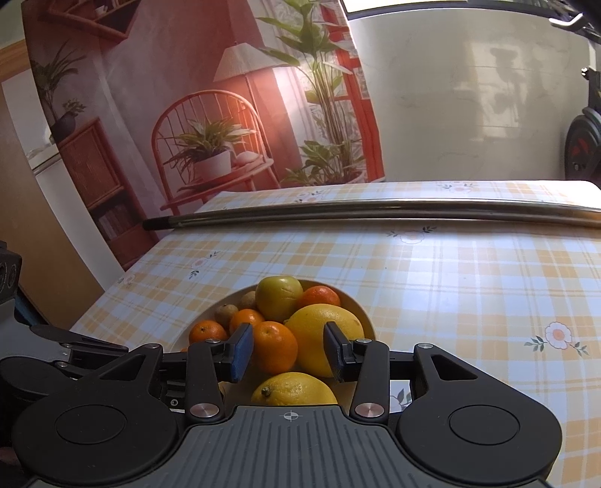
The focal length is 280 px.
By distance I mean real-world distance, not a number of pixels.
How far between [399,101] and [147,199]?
122.4 cm

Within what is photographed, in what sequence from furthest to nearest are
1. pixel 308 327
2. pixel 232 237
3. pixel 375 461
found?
pixel 232 237 > pixel 308 327 > pixel 375 461

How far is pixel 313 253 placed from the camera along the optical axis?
372mm

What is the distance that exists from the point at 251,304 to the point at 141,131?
898mm

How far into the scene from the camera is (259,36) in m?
0.779

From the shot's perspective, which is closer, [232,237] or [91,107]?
[232,237]

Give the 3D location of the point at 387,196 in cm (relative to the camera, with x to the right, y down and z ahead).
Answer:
(16.7, -11.2, 44.3)

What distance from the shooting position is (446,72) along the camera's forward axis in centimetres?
93.1

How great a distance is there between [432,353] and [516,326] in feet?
0.615

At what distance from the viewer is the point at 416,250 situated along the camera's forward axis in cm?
31.1

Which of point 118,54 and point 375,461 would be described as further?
point 118,54

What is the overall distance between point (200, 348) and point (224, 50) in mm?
1062

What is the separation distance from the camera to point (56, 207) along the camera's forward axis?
34.91 inches

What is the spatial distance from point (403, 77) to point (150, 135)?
1147mm

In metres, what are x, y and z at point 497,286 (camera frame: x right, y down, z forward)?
(0.210, 0.024, 0.225)

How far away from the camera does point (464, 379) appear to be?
6.1 cm

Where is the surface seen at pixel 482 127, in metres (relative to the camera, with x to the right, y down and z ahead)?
(0.950, -0.666, 1.015)

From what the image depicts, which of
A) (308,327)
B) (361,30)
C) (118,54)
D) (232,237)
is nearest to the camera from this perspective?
(308,327)

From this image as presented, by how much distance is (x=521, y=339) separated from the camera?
6.76 inches

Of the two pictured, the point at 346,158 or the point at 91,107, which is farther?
the point at 346,158

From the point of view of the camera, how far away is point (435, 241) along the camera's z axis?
313 mm

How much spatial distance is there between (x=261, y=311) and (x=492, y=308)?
22.5cm

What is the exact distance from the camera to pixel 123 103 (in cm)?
75.0
